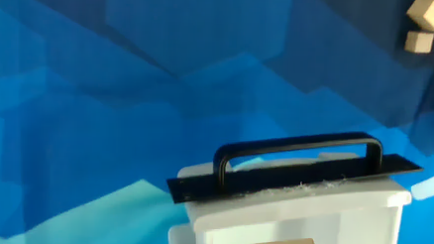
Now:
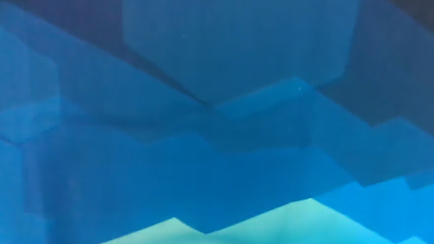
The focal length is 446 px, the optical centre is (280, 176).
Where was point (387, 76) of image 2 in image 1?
[313, 53]
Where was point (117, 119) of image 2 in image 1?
[94, 89]
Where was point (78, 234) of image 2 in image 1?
[51, 200]
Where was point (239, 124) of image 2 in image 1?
[199, 92]
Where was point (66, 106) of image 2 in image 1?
[48, 77]
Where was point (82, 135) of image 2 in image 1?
[61, 104]
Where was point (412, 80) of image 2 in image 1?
[331, 56]
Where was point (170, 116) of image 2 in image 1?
[142, 86]
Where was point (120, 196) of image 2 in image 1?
[93, 161]
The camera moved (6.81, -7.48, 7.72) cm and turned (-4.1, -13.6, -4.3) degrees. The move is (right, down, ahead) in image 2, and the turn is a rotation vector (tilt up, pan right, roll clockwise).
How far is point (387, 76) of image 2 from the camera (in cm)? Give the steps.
Same point in image 1: (313, 53)
Lens distortion: small
With the camera's turn undone = (313, 53) rotated by (4.1, 13.6, 4.3) degrees = (437, 18)
Disparity in y = 18 - 76 = -58 px
Pixels from centre = 18 - 176 = -158 px
Depth = (focal length × move down - pixels from centre × move ahead) / disparity = (446 × (-7.48) - (-158) × 7.72) / (-58) = (-3336.08 - (-1219.76)) / (-58) = -2116.32 / (-58) = 36.5 cm
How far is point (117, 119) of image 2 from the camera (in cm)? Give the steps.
Same point in image 1: (94, 89)
Lens distortion: small
With the camera's turn undone = (94, 89) rotated by (4.1, 13.6, 4.3) degrees = (215, 53)
Disparity in x = 215 - 117 = 98 px
Pixels from centre = 215 - 280 = -65 px
Depth = (focal length × move right - pixels from centre × move ahead) / disparity = (446 × 6.81 - (-65) × 7.72) / 98 = (3037.26 - (-501.8)) / 98 = 3539.06 / 98 = 36.1 cm
